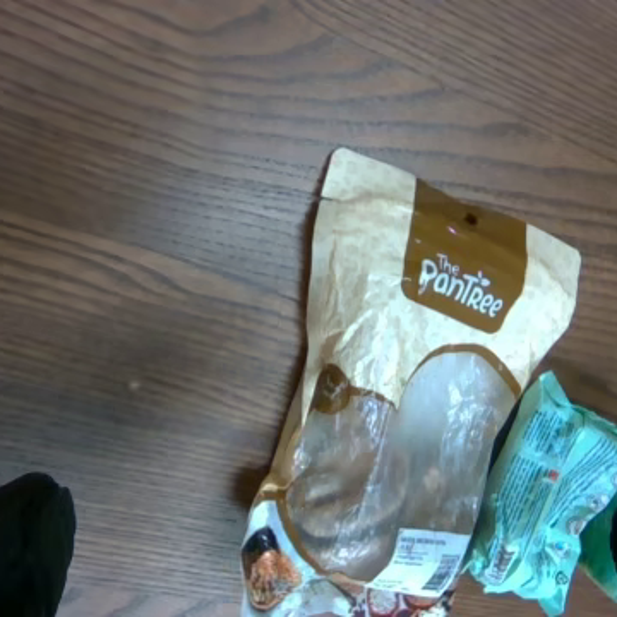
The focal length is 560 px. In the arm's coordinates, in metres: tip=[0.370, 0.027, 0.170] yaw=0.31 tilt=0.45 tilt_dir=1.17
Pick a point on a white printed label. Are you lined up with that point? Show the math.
White printed label: at (425, 564)
Where the gripper would land: (220, 334)
Gap right in the image ≈ 0.093 m
Gap up in the image ≈ -0.112 m
Image right, in the arm's axes = (cos(yaw), sin(yaw)) = (cos(0.31), sin(0.31)) = (0.952, 0.305)
Image up, in the arm's axes = (-sin(yaw), cos(yaw)) = (-0.305, 0.952)
Move = gap right · image right + gap up · image up = 0.093 · (0.952, 0.305) + (-0.112) · (-0.305, 0.952) = (0.123, -0.078) m
Target = tip + move = (0.370, 0.027) + (0.123, -0.078) = (0.493, -0.051) m
Distance to move = √(0.123² + (-0.078)²) = 0.146 m
Lined up (within 0.02 m)? 0.146 ≥ 0.02, so no
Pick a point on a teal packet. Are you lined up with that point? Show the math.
Teal packet: at (569, 456)
Where the gripper would land: (220, 334)
Gap right in the image ≈ 0.179 m
Gap up in the image ≈ -0.068 m
Image right, in the arm's axes = (cos(yaw), sin(yaw)) = (cos(0.31), sin(0.31)) = (0.952, 0.305)
Image up, in the arm's axes = (-sin(yaw), cos(yaw)) = (-0.305, 0.952)
Move = gap right · image right + gap up · image up = 0.179 · (0.952, 0.305) + (-0.068) · (-0.305, 0.952) = (0.191, -0.010) m
Target = tip + move = (0.370, 0.027) + (0.191, -0.010) = (0.561, 0.017) m
Distance to move = √(0.191² + (-0.010)²) = 0.191 m
Lined up (within 0.02 m)? 0.191 ≥ 0.02, so no
